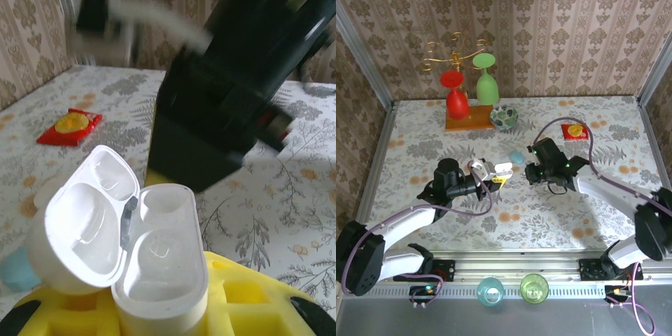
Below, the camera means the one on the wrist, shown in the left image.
Q1. Are the camera and the charging case at (159, 276) less than 2 in apart? Write 1 for yes and 0 for no.
A1. 0

Q2. Please report the distance between the lens and the spot at (30, 70). Answer in a sentence.
A2. It's roughly 25.8 in from the lens.

Q3. Does the spot at (139, 268) lie beyond 2 in of the camera? Write 1 for yes and 0 for no.
A3. 1

Q4. Find the depth of the spot at (220, 107). Tell me briefly.
A4. Estimated at 5.2 in.

Q5. Determine the distance from the charging case at (159, 276) to the spot at (139, 268). Tell me briefly.
A5. roughly 0.2 in

